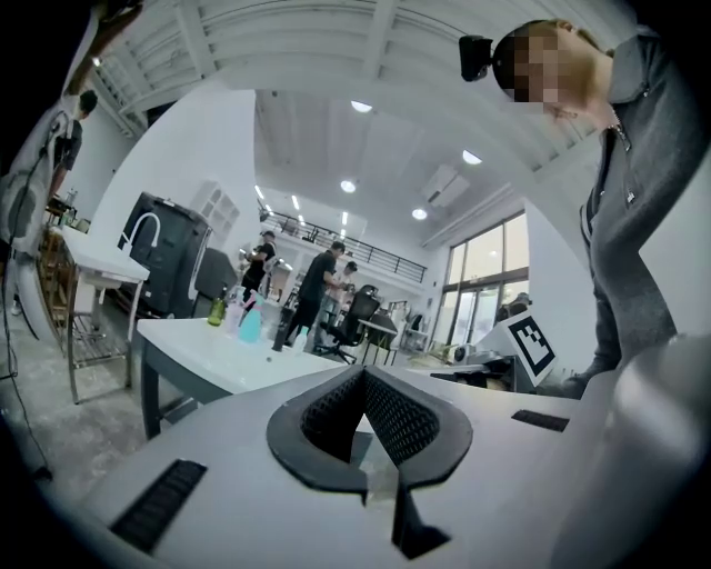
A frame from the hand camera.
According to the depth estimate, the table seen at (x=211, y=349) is 0.37 m from the camera.
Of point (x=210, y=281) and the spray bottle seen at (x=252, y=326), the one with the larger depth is point (x=210, y=281).
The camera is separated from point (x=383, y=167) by 5.13 m.
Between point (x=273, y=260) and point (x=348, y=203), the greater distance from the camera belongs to point (x=348, y=203).
